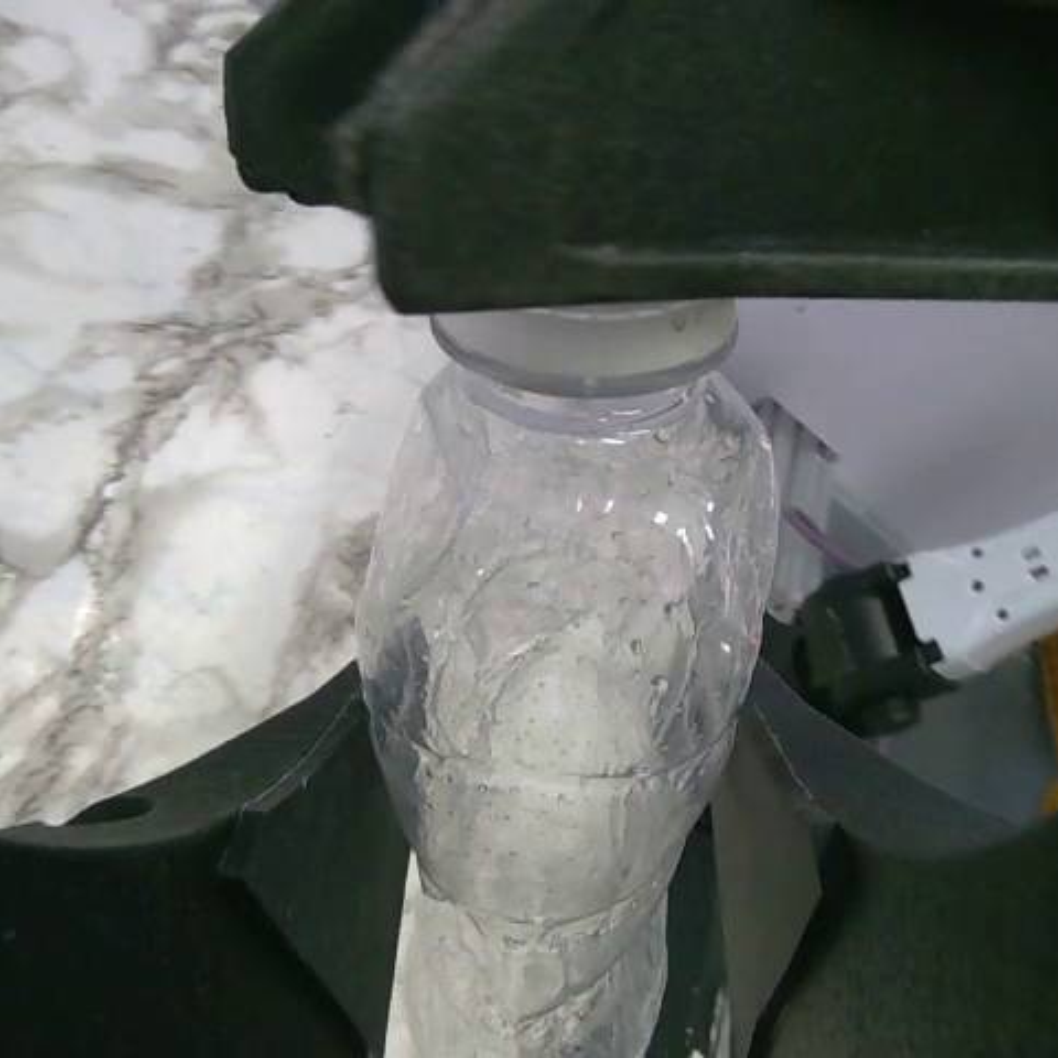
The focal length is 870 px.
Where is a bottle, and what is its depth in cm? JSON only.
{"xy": [560, 611], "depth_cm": 8.8}
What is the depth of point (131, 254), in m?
0.446
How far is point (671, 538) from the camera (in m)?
0.091
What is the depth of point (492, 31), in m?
0.053
